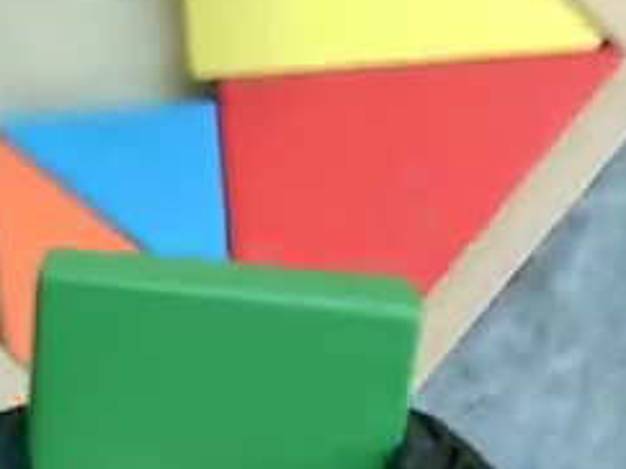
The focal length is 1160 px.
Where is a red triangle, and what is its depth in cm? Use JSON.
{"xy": [359, 171], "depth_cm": 18.6}
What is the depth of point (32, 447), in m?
0.112
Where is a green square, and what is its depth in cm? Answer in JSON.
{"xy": [215, 403], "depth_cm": 11.0}
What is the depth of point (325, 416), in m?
0.110
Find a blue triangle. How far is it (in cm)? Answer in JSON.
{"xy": [145, 166], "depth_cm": 18.0}
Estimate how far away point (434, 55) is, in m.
0.186
